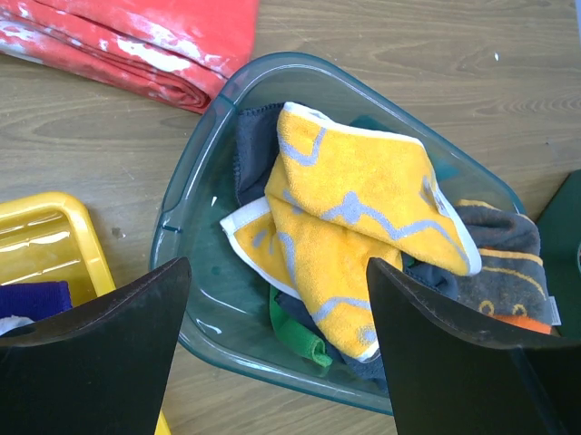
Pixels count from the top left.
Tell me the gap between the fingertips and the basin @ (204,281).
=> Around 19.2 centimetres to the basin @ (204,281).
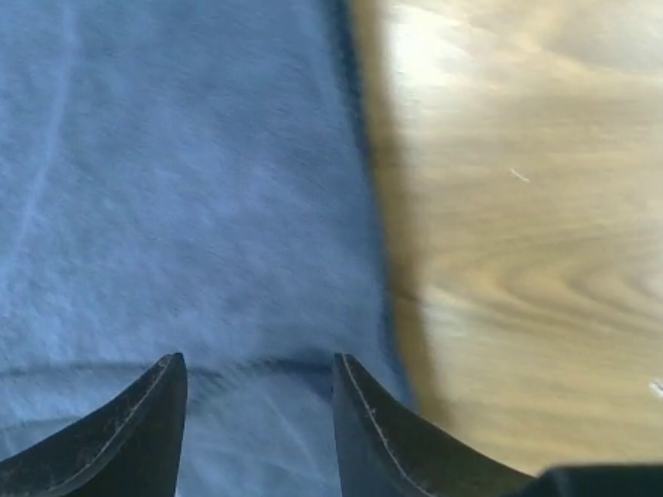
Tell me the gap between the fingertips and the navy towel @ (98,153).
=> Around 14.0 centimetres to the navy towel @ (98,153).
